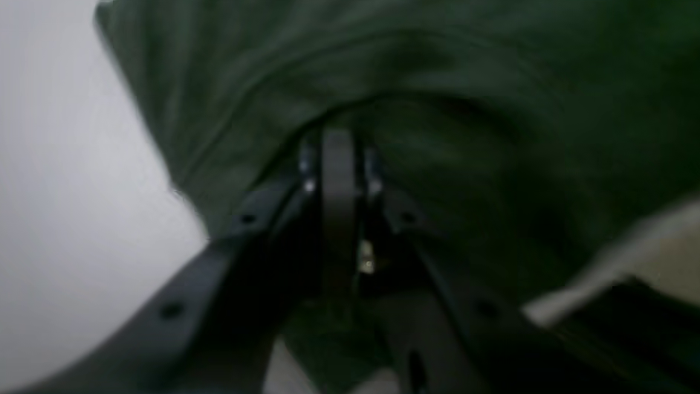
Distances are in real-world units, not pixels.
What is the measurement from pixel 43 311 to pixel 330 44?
0.150 meters

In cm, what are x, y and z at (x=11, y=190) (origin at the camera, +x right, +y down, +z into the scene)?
(-13.7, -0.3, 15.6)

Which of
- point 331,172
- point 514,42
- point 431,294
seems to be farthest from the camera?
point 514,42

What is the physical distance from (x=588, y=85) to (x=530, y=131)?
26mm

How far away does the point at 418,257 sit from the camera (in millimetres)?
76

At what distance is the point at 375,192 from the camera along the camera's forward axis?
9.7 centimetres

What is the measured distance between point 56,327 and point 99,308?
0.018 m

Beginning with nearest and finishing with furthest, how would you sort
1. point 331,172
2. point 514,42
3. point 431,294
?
point 431,294, point 331,172, point 514,42

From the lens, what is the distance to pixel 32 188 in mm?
156

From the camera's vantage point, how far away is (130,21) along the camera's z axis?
0.489ft

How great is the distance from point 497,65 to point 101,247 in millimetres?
164

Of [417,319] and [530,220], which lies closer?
[417,319]

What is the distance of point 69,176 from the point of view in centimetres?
15.6

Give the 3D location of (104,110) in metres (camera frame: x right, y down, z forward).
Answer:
(-0.098, -0.035, 0.155)

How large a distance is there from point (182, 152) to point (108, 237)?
0.046 meters

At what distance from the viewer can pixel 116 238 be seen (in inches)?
6.11

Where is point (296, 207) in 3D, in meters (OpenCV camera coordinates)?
(-0.012, 0.002, 0.093)

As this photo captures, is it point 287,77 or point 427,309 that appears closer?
point 427,309

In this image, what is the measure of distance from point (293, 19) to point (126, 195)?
3.70 inches

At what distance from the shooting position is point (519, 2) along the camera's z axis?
14.3cm

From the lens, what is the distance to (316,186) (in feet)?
0.324

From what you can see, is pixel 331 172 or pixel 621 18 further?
pixel 621 18

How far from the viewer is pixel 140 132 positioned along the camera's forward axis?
153 mm
